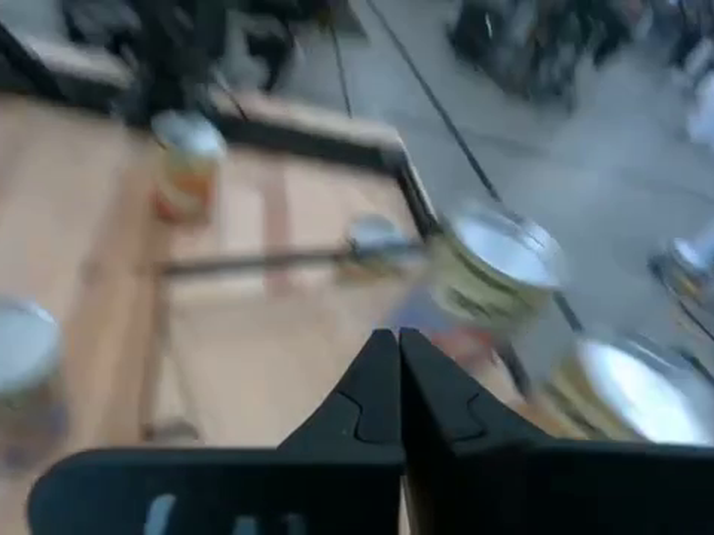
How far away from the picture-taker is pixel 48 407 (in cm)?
28.3

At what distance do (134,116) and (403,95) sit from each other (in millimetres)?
3012

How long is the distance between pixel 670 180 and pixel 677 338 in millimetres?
2141

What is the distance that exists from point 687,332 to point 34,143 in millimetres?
2637

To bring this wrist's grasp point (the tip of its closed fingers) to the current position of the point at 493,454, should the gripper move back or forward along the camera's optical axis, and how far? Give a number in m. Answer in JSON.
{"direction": "back", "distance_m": 0.055}

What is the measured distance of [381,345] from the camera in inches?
3.79

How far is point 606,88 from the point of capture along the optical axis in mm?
4735

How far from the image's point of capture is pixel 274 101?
82.4 centimetres

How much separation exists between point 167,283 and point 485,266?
342mm

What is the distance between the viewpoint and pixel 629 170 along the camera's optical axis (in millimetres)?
3726

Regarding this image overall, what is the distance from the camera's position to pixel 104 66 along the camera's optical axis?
719 millimetres

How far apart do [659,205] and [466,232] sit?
3.775 metres

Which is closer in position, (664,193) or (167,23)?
(167,23)

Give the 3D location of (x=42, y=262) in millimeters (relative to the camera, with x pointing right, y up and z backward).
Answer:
(-289, 5, -435)

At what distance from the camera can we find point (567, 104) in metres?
4.474

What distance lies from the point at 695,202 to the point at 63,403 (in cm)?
434.9

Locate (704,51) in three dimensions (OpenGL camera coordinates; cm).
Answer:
(300.0, 187.2, -426.0)

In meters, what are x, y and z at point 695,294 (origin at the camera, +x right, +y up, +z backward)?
(1.801, -0.147, -2.610)

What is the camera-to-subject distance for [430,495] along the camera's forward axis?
0.072 metres

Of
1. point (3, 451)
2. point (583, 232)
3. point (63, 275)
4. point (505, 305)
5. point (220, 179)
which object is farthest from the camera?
point (583, 232)

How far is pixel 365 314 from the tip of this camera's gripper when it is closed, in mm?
415

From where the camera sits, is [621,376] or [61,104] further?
[61,104]

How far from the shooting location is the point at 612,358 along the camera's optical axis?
206 mm

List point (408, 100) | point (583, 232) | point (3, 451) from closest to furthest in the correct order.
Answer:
1. point (3, 451)
2. point (583, 232)
3. point (408, 100)

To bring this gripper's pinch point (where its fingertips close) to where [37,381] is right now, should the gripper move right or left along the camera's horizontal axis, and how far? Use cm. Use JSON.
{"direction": "left", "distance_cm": 18.5}

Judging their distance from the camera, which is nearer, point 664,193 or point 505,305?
point 505,305

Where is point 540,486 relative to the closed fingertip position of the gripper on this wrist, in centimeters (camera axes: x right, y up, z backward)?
(0.8, 0.1, 6.8)
